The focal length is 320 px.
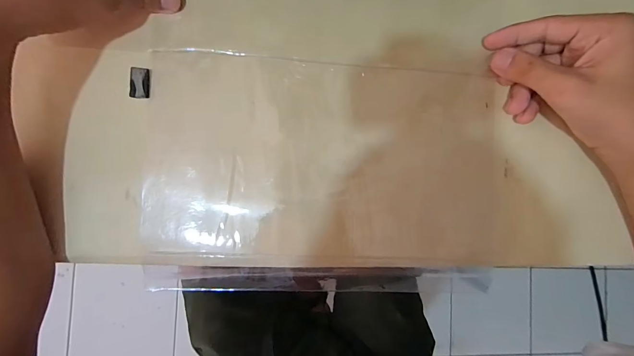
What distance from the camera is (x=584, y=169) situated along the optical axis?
29.4 cm

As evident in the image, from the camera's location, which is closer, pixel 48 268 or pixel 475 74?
pixel 48 268

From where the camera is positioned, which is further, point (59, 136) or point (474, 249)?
point (474, 249)

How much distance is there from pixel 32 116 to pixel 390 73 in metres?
0.269

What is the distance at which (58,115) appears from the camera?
0.244m

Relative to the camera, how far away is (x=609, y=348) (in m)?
0.312

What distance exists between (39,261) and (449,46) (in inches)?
14.02

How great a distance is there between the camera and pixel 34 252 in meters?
0.220

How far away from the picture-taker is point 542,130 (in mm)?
287

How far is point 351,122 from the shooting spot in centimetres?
27.3

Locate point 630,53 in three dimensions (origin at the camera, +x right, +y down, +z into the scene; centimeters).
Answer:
(21.7, -8.6, 22.3)

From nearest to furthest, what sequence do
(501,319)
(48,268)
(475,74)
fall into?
(48,268)
(475,74)
(501,319)

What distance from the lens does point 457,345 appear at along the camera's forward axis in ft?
3.956

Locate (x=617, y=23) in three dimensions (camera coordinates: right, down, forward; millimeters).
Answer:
(209, -108, 224)

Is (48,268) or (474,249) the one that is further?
(474,249)

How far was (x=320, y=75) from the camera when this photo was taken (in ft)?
0.875

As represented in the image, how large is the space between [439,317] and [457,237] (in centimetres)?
110.7

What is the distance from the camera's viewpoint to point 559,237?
11.31 inches

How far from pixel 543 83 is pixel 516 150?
0.203 feet

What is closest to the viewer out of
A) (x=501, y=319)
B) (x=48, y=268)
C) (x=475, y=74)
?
(x=48, y=268)

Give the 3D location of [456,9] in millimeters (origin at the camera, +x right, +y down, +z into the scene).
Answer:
(122, -148, 283)

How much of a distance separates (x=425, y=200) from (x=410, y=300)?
29.8cm

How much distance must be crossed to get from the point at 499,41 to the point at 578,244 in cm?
19.3
